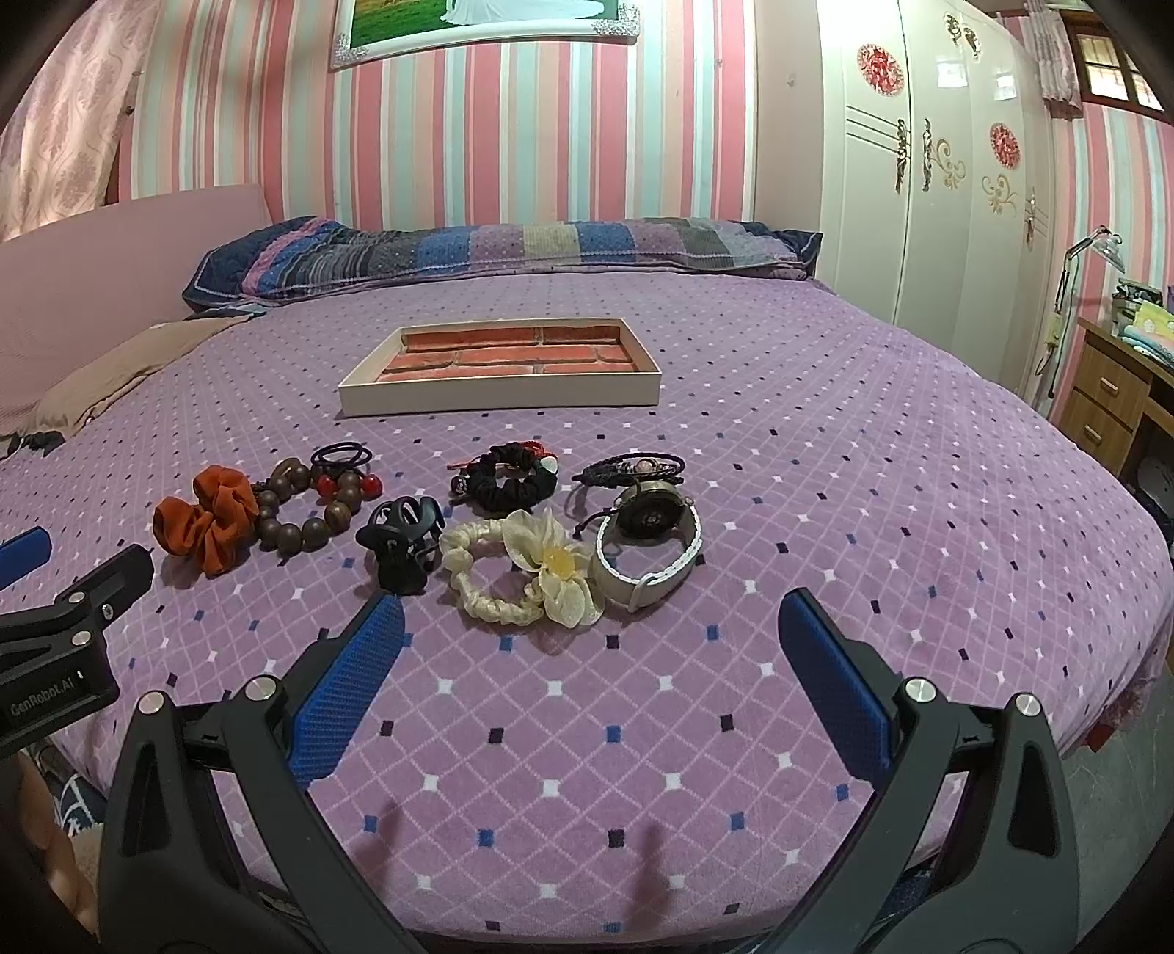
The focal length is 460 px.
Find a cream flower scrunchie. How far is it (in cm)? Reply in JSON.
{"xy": [540, 548], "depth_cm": 22.6}
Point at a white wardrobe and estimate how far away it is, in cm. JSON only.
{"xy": [931, 243], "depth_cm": 119.4}
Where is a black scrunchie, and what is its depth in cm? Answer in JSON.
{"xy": [475, 481], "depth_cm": 29.8}
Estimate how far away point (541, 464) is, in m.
0.321
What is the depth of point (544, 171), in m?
1.597
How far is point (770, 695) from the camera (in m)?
0.188
